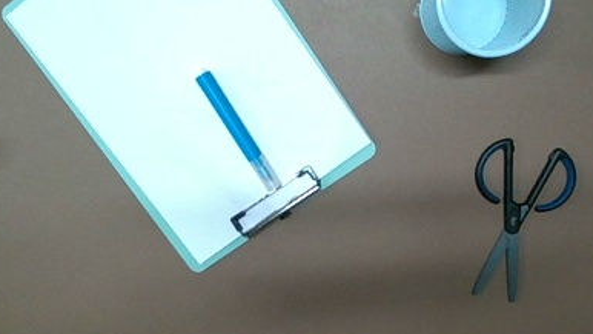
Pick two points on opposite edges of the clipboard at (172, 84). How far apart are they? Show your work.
True span ≈ 22.1 cm
Opposite edges: (94, 138), (283, 9)
Span in the image = √((283 - 94)² + (138 - 9)²) = 229 px
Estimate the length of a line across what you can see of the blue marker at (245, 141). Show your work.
True span ≈ 12.8 cm
Opposite edges: (202, 73), (275, 189)
Span in the image = √((275 - 202)² + (189 - 73)²) = 137 px
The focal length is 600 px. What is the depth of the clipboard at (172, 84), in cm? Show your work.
Depth = focal length · true span / span in the image = 600 · 22.1 / 229 = 57.9 cm
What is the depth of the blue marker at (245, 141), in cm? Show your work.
Depth = focal length · true span / span in the image = 600 · 12.8 / 137 = 56.1 cm
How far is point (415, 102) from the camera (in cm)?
56.9
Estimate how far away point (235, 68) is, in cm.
56.2
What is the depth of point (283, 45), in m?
0.56
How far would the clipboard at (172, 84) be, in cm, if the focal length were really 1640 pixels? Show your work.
Depth = focal length · true span / span in the image = 1640 · 22.1 / 229 = 158.3 cm
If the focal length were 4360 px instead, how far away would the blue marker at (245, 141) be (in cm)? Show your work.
Depth = focal length · true span / span in the image = 4360 · 12.8 / 137 = 407.4 cm
